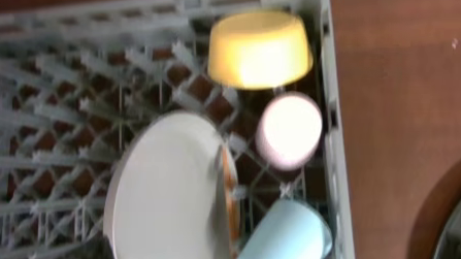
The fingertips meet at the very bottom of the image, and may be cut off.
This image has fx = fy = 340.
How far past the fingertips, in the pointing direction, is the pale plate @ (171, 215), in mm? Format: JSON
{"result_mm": 174}
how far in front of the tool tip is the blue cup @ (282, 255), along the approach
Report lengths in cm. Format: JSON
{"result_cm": 15.2}
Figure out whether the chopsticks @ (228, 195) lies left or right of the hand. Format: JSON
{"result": "left"}
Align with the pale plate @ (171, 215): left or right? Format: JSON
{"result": "left"}
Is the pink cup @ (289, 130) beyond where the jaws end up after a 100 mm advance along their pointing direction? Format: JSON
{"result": true}
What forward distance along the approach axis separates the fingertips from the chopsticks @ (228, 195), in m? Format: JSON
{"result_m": 0.216}
